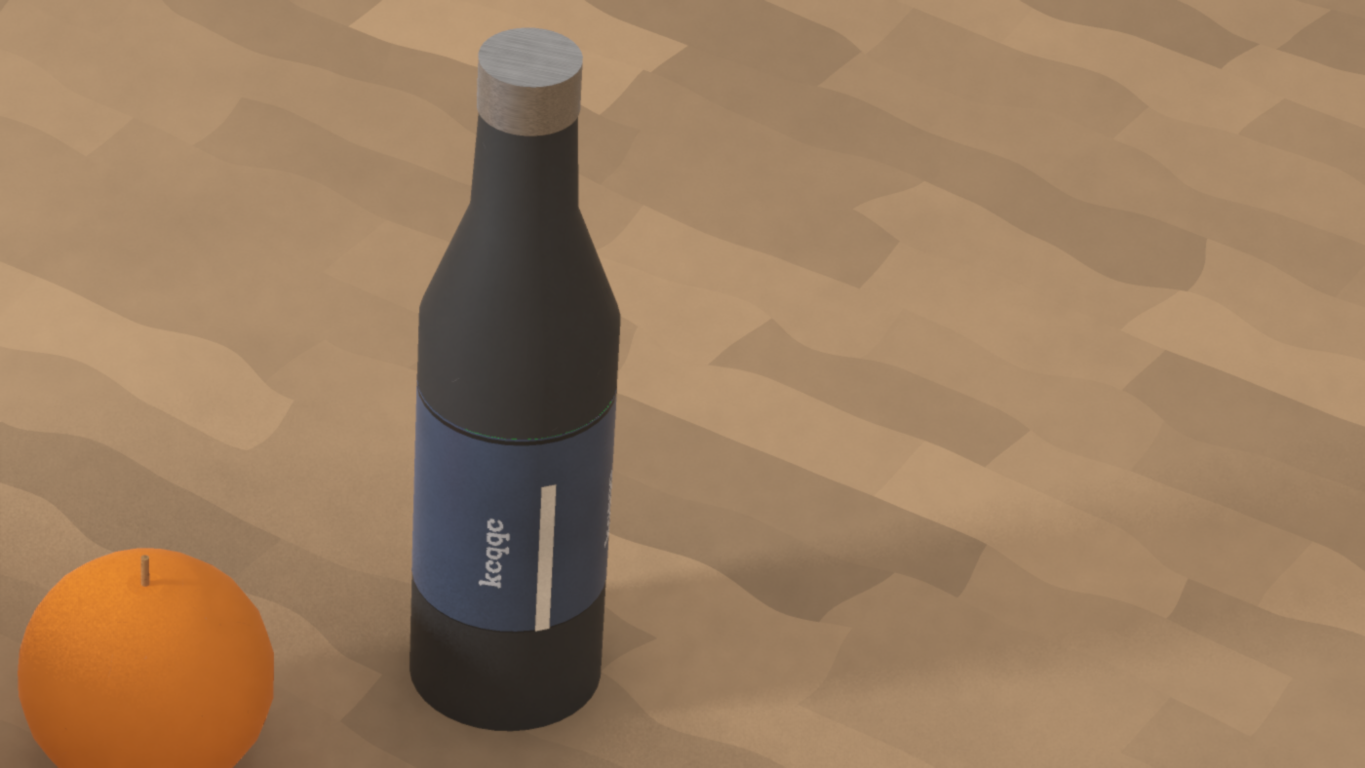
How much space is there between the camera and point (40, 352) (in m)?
1.78

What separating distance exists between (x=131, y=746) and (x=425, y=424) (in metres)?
0.13

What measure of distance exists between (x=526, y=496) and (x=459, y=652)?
0.07m

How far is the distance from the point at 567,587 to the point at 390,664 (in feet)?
0.26

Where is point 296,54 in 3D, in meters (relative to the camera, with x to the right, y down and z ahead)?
(-0.139, -0.119, 1.929)

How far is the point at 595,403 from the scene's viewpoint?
1.58 metres

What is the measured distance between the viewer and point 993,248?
6.093ft

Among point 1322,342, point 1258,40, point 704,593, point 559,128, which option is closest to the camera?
point 559,128

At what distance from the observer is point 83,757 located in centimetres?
157.8

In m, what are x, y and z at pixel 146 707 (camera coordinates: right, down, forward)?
(-0.157, 0.095, 1.566)

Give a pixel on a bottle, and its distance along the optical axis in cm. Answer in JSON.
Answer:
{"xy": [515, 415], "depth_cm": 156.9}

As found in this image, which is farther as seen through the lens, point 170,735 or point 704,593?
point 704,593

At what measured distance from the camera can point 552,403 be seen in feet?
5.15

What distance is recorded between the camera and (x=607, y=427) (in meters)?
1.59

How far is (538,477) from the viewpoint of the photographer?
1.58 meters

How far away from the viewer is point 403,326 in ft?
5.92

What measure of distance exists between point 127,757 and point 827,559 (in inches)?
10.28

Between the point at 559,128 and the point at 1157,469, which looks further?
the point at 1157,469
